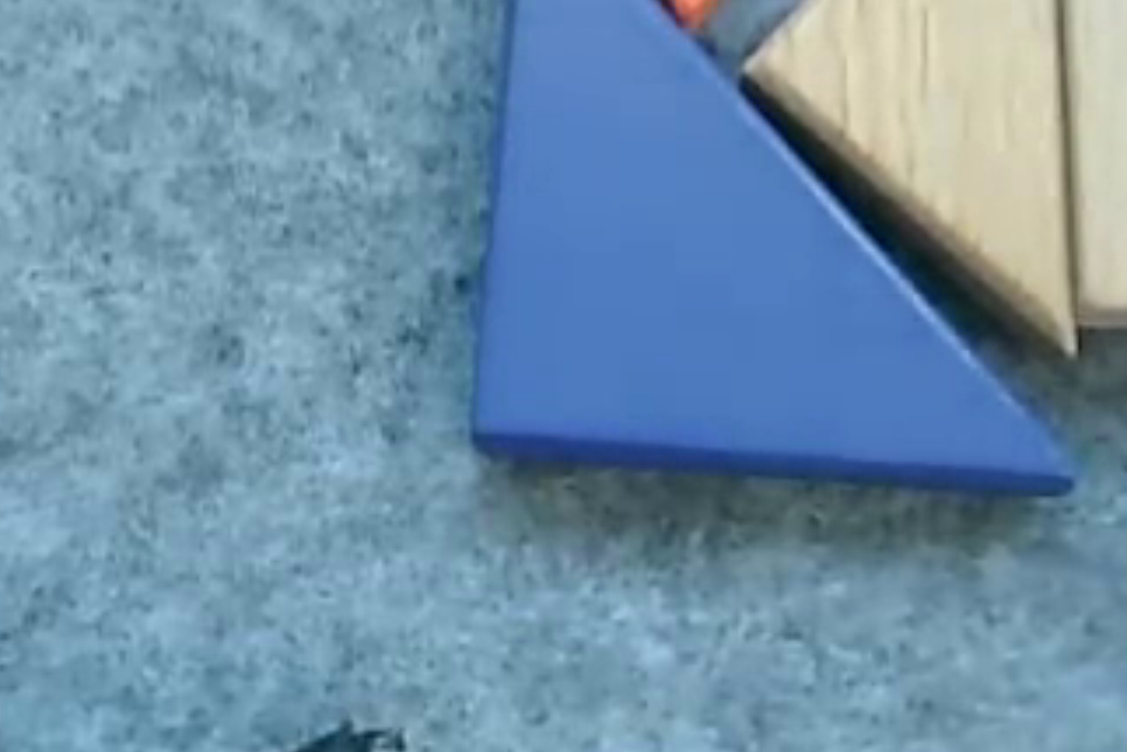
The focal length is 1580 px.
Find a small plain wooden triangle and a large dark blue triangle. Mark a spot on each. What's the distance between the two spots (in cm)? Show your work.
Small plain wooden triangle: pixel (950, 61), depth ≈ 12.0 cm
Large dark blue triangle: pixel (680, 257), depth ≈ 11.9 cm
Difference in the image plane ≈ 2.5 cm
Depth difference = 12.0 - 11.9 = 0.1 cm
Distance = sqrt(difference in the image plane^2 + depth difference^2) = sqrt(2.5^2 + 0.1^2) = 2.5 cm
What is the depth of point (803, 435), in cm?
11.8
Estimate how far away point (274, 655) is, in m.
0.131
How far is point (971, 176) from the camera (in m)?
0.119
